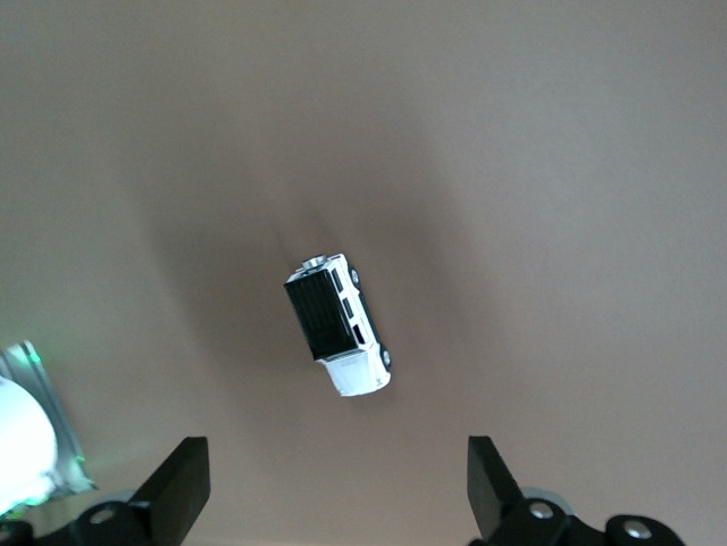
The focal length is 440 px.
Question: Given point (678, 77) and point (666, 502), return the one closer to the camera.
Answer: Point (678, 77)

Question: How far is the jeep @ (339, 324) to point (131, 341)? Roughly is fine. Don't guess: give "NOT_FOUND" if it isn't shown.
Answer: Around 10 inches

Question: Find the distance between point (563, 493) and the camera. Roughly is fine.
Answer: Around 15 inches

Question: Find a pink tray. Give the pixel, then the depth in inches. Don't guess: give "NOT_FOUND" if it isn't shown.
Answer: NOT_FOUND

